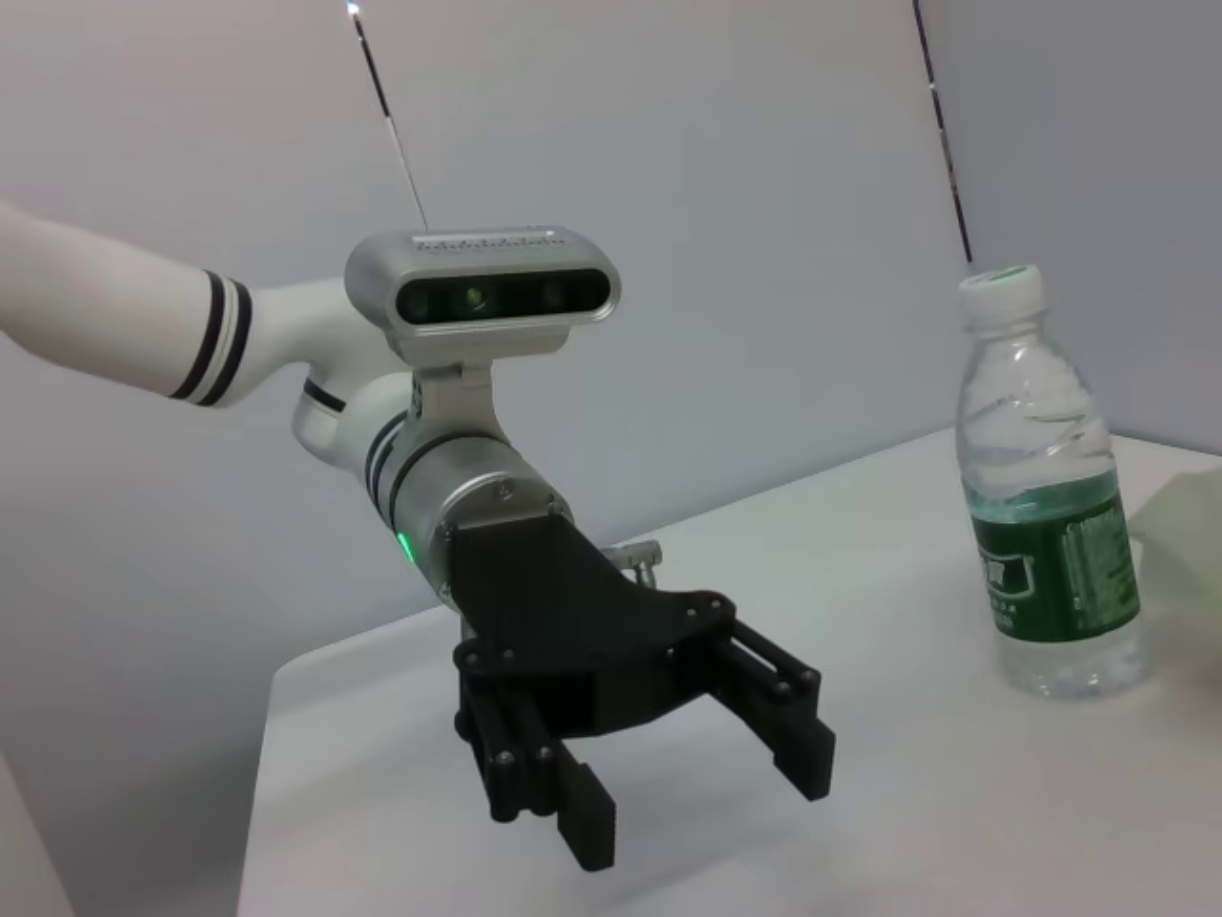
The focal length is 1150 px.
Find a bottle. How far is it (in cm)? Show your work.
Location: (1037, 463)
Opposite edges: (1002, 271), (1079, 696)
Apparent size = √((1079 − 1002)² + (696 − 271)²) = 432 px
Physical size ≈ 17.7 cm
Distance from the camera = focal length × physical size ÷ apparent size = 1150 × 17.7 ÷ 432 = 47.1 cm
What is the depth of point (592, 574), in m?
0.360
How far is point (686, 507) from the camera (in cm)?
89.3
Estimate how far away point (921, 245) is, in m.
0.903
